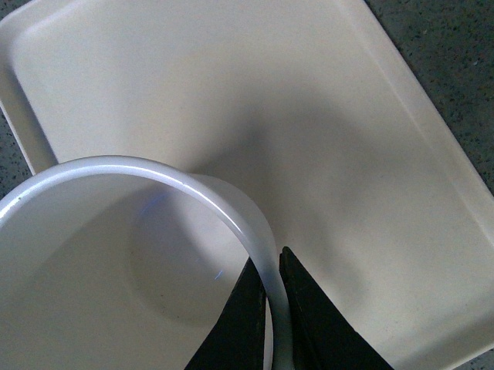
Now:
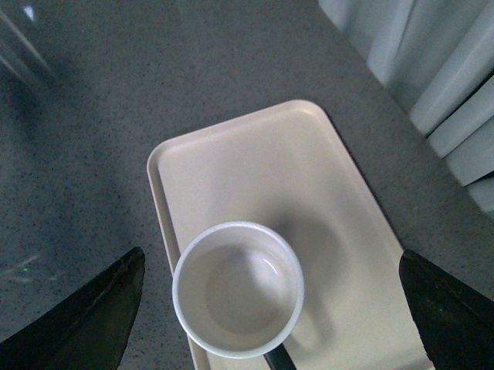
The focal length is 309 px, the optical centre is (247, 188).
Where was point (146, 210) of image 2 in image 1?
[11, 150]
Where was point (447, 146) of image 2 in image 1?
out of view
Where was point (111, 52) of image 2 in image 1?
out of view
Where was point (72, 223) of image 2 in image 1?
out of view
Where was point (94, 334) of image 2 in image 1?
on the gripper
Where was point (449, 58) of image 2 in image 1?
out of view
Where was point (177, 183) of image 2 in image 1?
[54, 93]
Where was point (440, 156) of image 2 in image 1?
out of view
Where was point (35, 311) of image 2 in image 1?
out of view
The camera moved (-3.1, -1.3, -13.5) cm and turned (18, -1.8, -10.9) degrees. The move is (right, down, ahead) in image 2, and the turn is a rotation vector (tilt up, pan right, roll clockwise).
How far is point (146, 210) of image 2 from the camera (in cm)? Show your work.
Match in image 1: (11, 150)
Lens distortion: small
Corrected for the turn = (11, 150) rotated by (-18, 1.8, 10.9) degrees = (30, 205)
Disparity in x = 30 − 146 = -116 px
Pixels from centre = 30 − 247 = -217 px
Depth = (focal length × move right − pixels from centre × move ahead) ÷ disparity = (309 × (-3.1) − (-217) × (-13.5)) ÷ (-116) = (-957.9 − 2929.5) ÷ (-116) = -3887.4 ÷ (-116) = 33.5 cm
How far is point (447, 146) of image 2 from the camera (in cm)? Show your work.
Match in image 1: out of view, so can't triangulate
Depth by eye ≈ 34.9 cm
